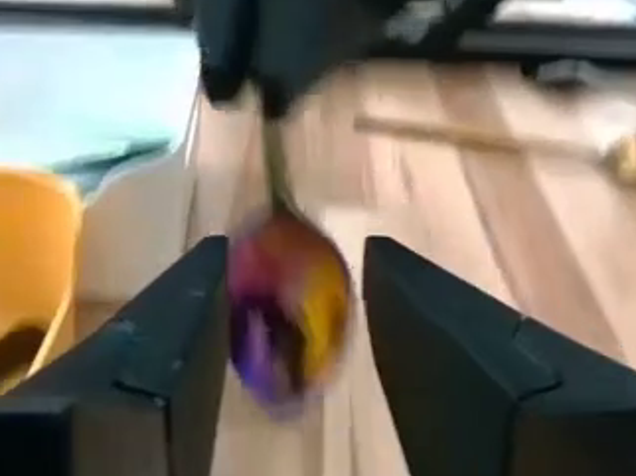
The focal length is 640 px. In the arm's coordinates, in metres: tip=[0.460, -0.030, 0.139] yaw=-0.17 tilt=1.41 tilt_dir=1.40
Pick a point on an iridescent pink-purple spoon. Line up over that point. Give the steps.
Iridescent pink-purple spoon: pixel (289, 313)
Going straight down, the gripper lands at: (300, 315)
Error right in the image ≈ -0.002 m
Error up in the image ≈ 0.001 m
Image right, in the arm's axes = (cos(yaw), sin(yaw)) = (cos(-0.17), sin(-0.17)) = (0.986, -0.169)
Image up, in the arm's axes = (-sin(yaw), cos(yaw)) = (0.169, 0.986)
Move = error right × image right + error up × image up = -0.002 × (0.986, -0.169) + 0.001 × (0.169, 0.986) = (-0.002, 0.001) m
New position = tip + move = (0.460, -0.030) + (-0.002, 0.001) = (0.458, -0.029) m
Length of the move = √((-0.002)² + 0.001²) = 0.002 m
Lined up to begin with (within 0.02 m)? 0.002 < 0.02, so yes
